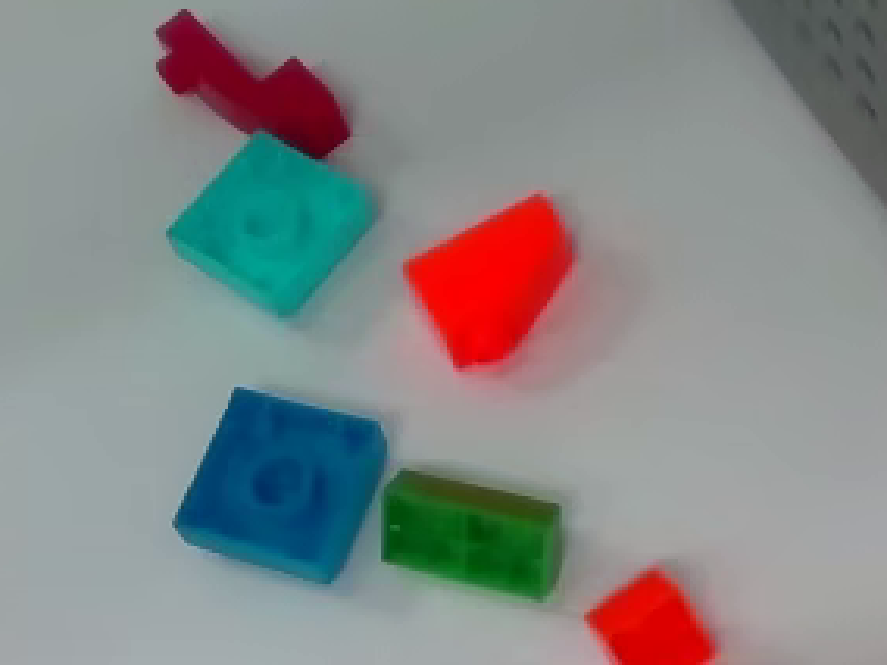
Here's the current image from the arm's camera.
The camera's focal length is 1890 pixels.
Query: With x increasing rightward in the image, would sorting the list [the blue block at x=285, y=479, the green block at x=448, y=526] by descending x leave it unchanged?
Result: no
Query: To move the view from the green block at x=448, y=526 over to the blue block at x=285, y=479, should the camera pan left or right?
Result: left
